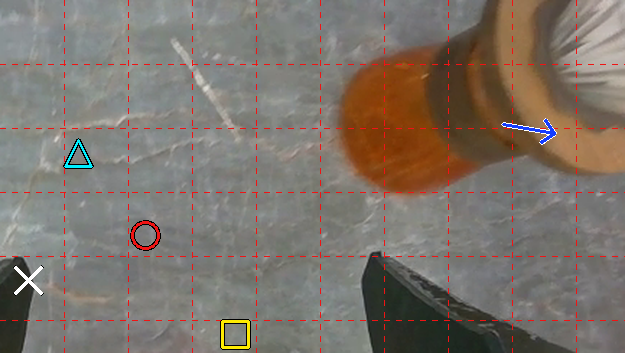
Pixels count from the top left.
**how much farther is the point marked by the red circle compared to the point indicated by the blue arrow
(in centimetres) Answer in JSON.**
{"estimate_cm": 5.8}

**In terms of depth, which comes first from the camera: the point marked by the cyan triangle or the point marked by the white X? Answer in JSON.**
{"estimate": "point marked by the white X"}

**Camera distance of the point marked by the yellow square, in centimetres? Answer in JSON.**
{"estimate_cm": 34.3}

